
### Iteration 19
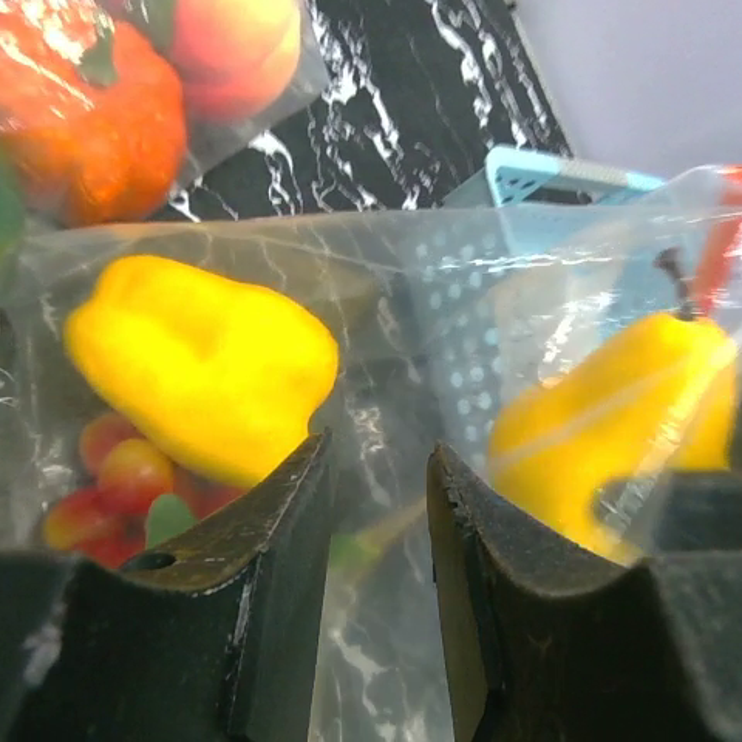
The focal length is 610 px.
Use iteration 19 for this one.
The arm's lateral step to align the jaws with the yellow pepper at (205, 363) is 2.1 inches to the left.

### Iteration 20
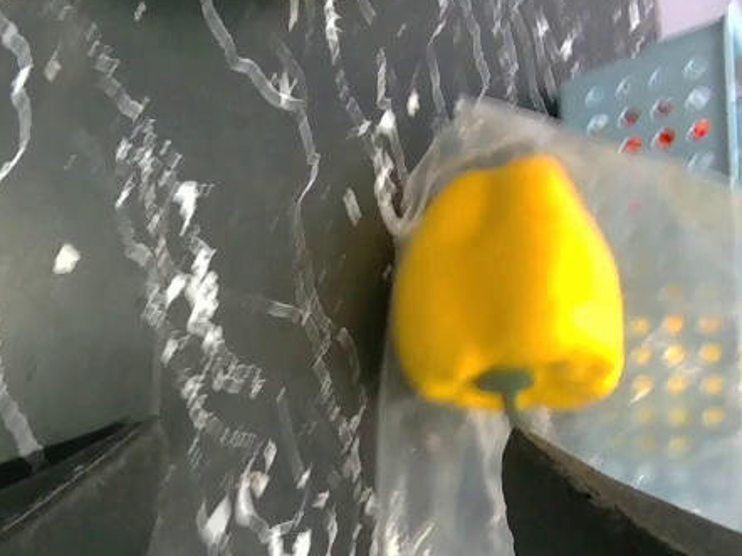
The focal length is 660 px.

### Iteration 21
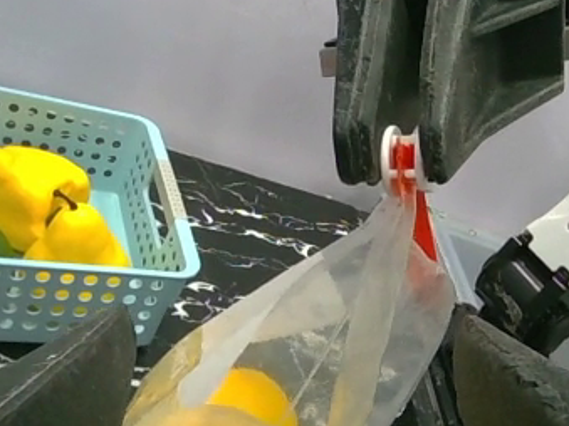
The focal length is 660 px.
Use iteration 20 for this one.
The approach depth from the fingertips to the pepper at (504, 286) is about 2.4 inches.
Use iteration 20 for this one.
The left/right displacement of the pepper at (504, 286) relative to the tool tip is 2.0 inches to the right.
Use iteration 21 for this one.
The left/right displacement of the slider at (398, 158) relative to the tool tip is 0.9 inches to the right.
